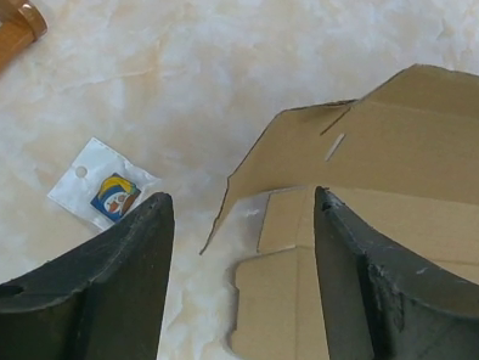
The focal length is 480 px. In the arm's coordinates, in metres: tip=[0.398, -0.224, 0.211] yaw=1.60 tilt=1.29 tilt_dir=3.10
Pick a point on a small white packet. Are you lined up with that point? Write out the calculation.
Small white packet: at (99, 162)
Going straight down, the gripper lands at: (183, 280)
Offset right in the picture ≈ -0.064 m
Offset up in the picture ≈ 0.077 m
Picture right, in the arm's axes = (cos(yaw), sin(yaw)) = (cos(1.60), sin(1.60)) = (-0.029, 1.000)
Picture up, in the arm's axes = (-sin(yaw), cos(yaw)) = (-1.000, -0.029)
Move = offset right × picture right + offset up × picture up = -0.064 × (-0.029, 1.000) + 0.077 × (-1.000, -0.029) = (-0.075, -0.066) m
Target = tip + move = (0.398, -0.224) + (-0.075, -0.066) = (0.323, -0.290) m
Distance to move = √((-0.075)² + (-0.066)²) = 0.100 m
Lined up (within 0.02 m)? 0.100 ≥ 0.02, so no
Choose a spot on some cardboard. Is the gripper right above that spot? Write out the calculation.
Cardboard: at (435, 158)
Going straight down, the gripper lands at: (183, 280)
Offset right in the picture ≈ 0.150 m
Offset up in the picture ≈ 0.070 m
Picture right, in the arm's axes = (cos(yaw), sin(yaw)) = (cos(1.60), sin(1.60)) = (-0.029, 1.000)
Picture up, in the arm's axes = (-sin(yaw), cos(yaw)) = (-1.000, -0.029)
Move = offset right × picture right + offset up × picture up = 0.150 × (-0.029, 1.000) + 0.070 × (-1.000, -0.029) = (-0.074, 0.148) m
Target = tip + move = (0.398, -0.224) + (-0.074, 0.148) = (0.324, -0.076) m
Distance to move = √((-0.074)² + 0.148²) = 0.165 m
Lined up (within 0.02 m)? 0.165 ≥ 0.02, so no
